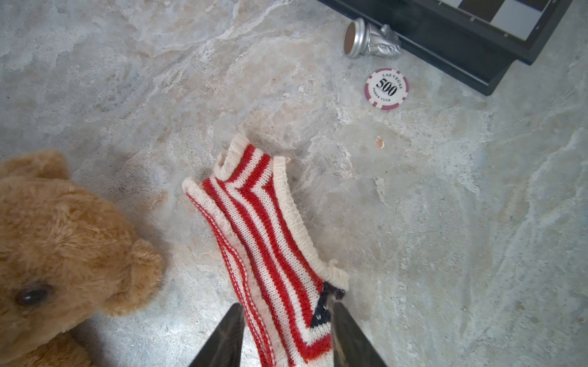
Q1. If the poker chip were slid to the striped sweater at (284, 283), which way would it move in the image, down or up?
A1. Down

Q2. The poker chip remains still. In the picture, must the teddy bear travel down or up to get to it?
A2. Up

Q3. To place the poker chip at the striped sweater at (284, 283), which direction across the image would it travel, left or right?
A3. Left

